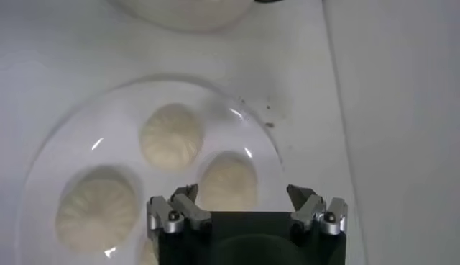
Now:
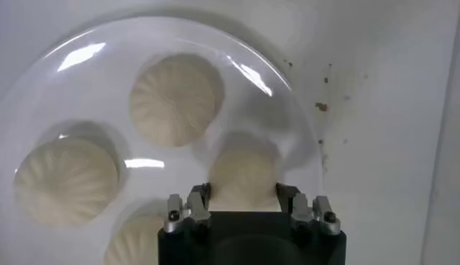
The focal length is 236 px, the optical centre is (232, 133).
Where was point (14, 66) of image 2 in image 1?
[40, 132]
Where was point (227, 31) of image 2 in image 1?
[198, 85]
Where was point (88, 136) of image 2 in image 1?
[109, 174]
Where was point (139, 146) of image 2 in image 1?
[149, 175]
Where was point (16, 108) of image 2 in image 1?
[52, 161]
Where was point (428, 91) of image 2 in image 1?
[330, 105]
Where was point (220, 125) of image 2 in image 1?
[206, 149]
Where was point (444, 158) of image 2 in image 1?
[352, 144]
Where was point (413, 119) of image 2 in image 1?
[327, 123]
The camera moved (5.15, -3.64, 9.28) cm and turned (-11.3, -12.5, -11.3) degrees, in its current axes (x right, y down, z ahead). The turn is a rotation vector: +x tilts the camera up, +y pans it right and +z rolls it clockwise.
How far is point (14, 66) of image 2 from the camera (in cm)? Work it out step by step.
Match in image 1: (40, 132)
Lens distortion: small
Corrected for the turn = (40, 132) rotated by (11.3, 12.5, 11.3) degrees = (117, 59)
Parallax in x = 117 - 14 = 103 px
Pixels from centre = 117 - 232 = -115 px
Depth = (focal length * move right - pixels from centre * move ahead) / parallax = (236 * 5.15 - (-115) * 9.28) / 103 = (1215.4 - (-1067.2)) / 103 = 2282.6 / 103 = 22.2 cm
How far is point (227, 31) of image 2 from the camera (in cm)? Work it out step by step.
Match in image 1: (198, 85)
Lens distortion: small
Corrected for the turn = (198, 85) rotated by (11.3, 12.5, 11.3) degrees = (265, 33)
Parallax in x = 265 - 227 = 38 px
Pixels from centre = 265 - 232 = 33 px
Depth = (focal length * move right - pixels from centre * move ahead) / parallax = (236 * 5.15 - 33 * 9.28) / 38 = (1215.4 - 306.24) / 38 = 909.16 / 38 = 23.9 cm
